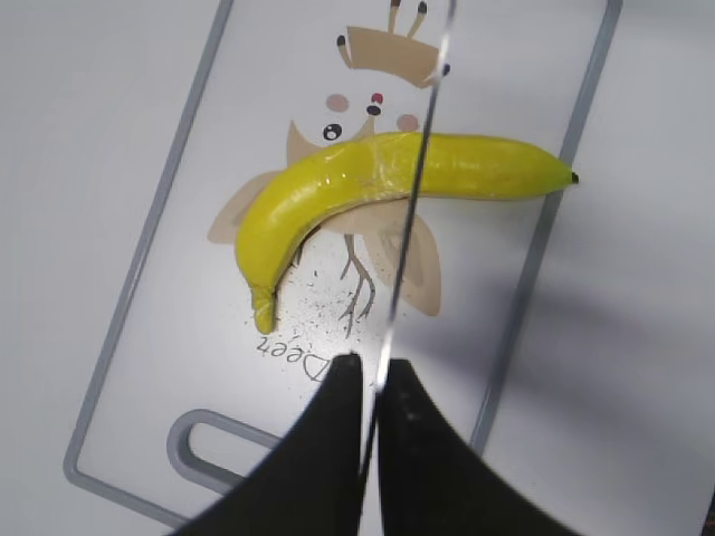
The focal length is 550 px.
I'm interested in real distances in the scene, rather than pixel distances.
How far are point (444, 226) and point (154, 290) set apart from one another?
0.568 ft

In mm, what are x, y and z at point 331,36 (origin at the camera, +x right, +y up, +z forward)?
(-17, 125, 320)

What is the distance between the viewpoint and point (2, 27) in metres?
0.350

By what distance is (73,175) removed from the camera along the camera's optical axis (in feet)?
1.113

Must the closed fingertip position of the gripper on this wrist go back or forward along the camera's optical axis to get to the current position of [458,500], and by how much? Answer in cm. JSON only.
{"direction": "back", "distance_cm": 5.2}

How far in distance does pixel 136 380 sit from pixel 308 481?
28.4 cm

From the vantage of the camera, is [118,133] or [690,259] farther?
[118,133]

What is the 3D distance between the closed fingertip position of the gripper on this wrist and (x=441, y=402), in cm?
19.3

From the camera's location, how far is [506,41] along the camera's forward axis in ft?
1.018

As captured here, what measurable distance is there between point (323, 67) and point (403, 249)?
11.6 centimetres

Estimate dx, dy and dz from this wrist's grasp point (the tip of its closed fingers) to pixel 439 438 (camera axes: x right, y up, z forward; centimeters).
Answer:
(1.0, 0.4, -3.6)

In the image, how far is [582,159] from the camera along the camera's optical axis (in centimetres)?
30.4

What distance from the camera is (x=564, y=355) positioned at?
0.985 feet

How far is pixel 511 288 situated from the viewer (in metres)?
0.301

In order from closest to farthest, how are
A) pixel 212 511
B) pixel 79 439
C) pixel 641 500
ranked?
pixel 212 511 < pixel 641 500 < pixel 79 439

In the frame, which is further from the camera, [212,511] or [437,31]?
[437,31]

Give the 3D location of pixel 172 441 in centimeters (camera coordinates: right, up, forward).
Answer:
(-10.8, -10.9, 31.7)

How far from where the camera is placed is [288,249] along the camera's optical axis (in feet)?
0.964

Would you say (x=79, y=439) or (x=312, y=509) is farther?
(x=79, y=439)

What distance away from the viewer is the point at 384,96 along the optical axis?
31.4cm

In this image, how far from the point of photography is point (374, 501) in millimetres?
303

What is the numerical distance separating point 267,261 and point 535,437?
174mm

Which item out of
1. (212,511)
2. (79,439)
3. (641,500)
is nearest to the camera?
(212,511)

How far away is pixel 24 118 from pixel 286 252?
0.644ft

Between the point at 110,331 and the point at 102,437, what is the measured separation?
62mm

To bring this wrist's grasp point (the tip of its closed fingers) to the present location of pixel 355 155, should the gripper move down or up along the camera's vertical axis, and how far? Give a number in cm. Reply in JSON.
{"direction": "up", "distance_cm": 8.2}

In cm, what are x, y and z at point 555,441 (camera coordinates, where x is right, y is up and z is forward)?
(10.5, -10.3, 29.9)
